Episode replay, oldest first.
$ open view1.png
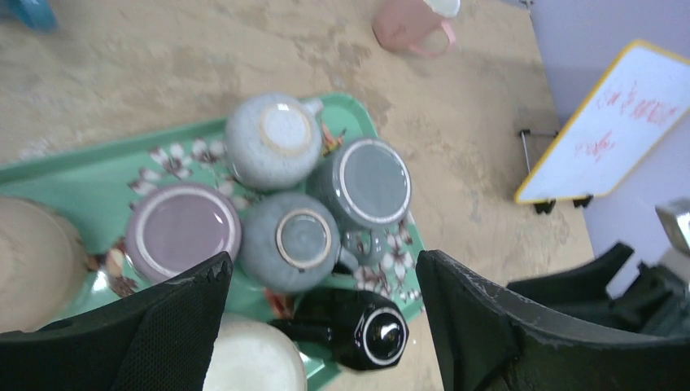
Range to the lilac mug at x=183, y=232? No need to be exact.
10 inches

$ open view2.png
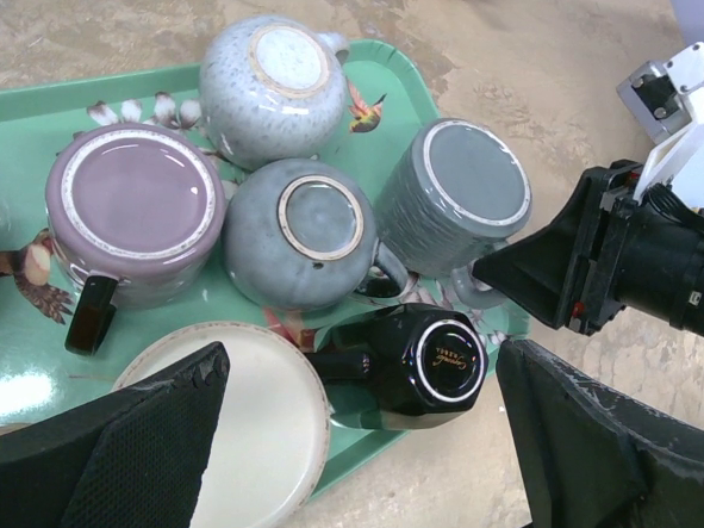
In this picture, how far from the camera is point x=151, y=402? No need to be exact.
4 inches

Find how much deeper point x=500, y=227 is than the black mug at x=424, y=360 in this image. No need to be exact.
3 inches

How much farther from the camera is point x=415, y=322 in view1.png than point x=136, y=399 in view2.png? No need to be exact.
14 inches

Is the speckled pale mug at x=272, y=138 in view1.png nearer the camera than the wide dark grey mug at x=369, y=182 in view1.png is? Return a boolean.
True

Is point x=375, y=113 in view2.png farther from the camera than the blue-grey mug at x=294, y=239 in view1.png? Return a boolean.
True

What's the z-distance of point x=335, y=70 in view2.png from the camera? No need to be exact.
13 inches

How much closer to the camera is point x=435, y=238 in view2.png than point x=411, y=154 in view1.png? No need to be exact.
7 inches

